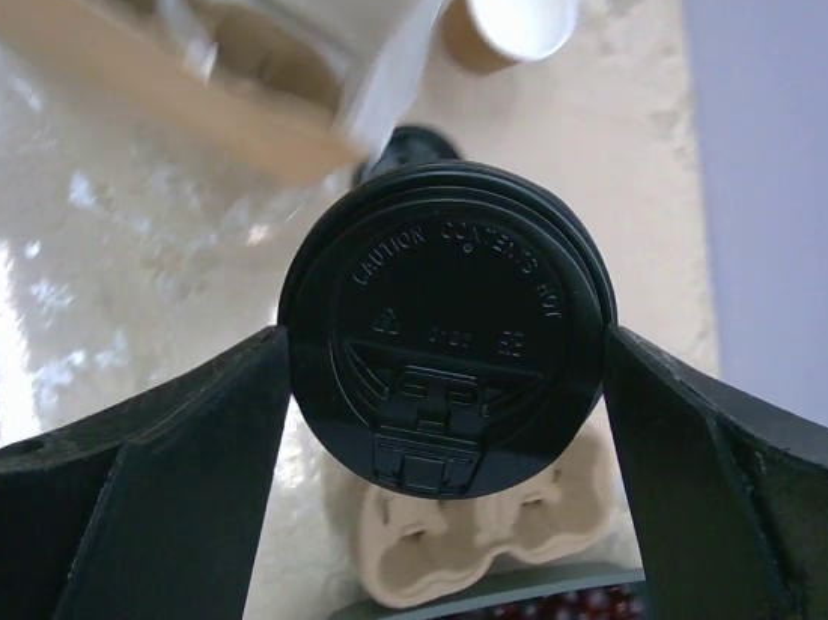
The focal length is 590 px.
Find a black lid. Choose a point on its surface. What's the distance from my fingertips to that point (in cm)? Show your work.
Where the fingertips would meet: at (447, 339), depth ≈ 14.9 cm
Black lid: at (449, 300), depth ≈ 15.2 cm
Forward = object depth - fingertip depth = 15.2 - 14.9 = 0.3 cm
Right of the fingertips ≈ 0.0 cm
Down from the fingertips ≈ -1.0 cm
Total distance = sqrt(forward^2 + right^2 + down^2) = sqrt(0.3^2 + 0.0^2 + (-1.0)^2) = 1.0 cm
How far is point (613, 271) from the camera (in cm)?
57.4
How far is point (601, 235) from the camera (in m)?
0.569
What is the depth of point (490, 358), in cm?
15.4
